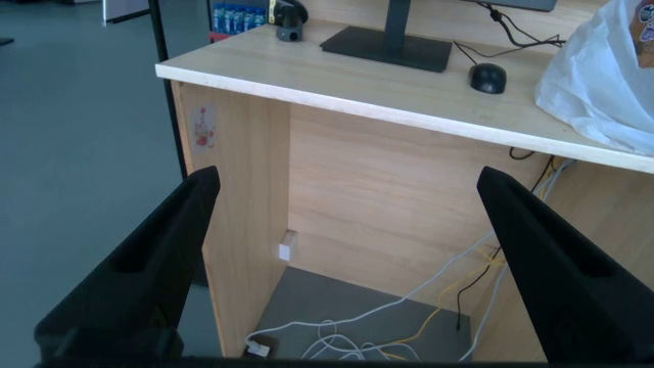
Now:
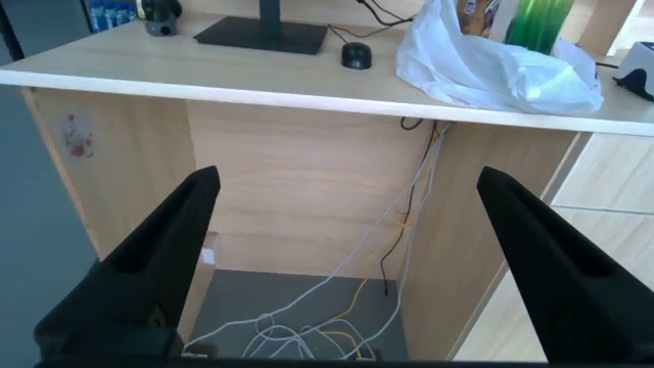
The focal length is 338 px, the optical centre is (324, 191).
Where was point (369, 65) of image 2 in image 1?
[502, 90]
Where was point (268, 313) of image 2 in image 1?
[332, 321]
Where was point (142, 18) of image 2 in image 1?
[271, 23]
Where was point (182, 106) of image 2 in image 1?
[287, 107]
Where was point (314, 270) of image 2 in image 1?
[386, 287]
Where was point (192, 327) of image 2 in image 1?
[259, 318]
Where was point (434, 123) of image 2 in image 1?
[552, 157]
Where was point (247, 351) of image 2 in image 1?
[307, 353]
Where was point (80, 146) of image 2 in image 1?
[204, 137]
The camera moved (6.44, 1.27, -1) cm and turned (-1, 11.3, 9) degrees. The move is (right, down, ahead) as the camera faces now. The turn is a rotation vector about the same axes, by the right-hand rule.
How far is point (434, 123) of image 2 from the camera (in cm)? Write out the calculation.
Match in image 1: (552, 157)
Lens distortion: small
With the camera's turn undone = (552, 157) rotated by (1, -11.3, -9) degrees = (459, 128)
Shift in x = 459 − 434 = 25 px
Pixels from centre = 459 − 324 = 135 px
Depth = (focal length × move right − pixels from centre × move ahead) / shift = (338 × 6.44 − 135 × (-1)) / 25 = (2176.72 − (-135)) / 25 = 2311.72 / 25 = 92.5 cm
